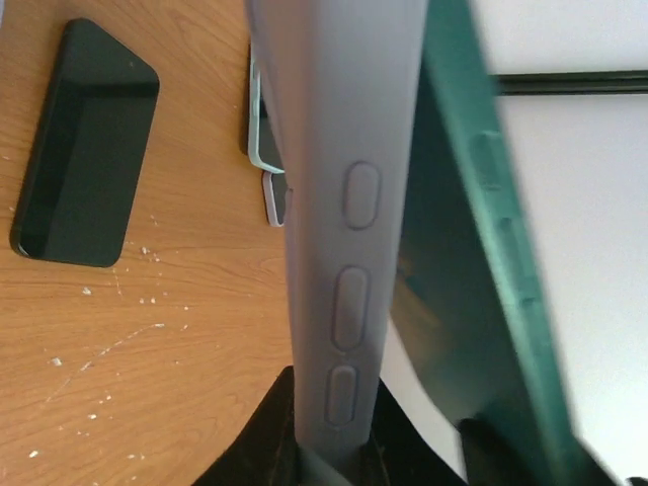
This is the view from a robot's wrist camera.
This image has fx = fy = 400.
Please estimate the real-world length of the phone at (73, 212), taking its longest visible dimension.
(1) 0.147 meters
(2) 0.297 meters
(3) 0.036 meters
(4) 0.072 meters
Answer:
1
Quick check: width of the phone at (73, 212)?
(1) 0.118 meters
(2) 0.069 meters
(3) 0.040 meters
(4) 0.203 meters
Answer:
2
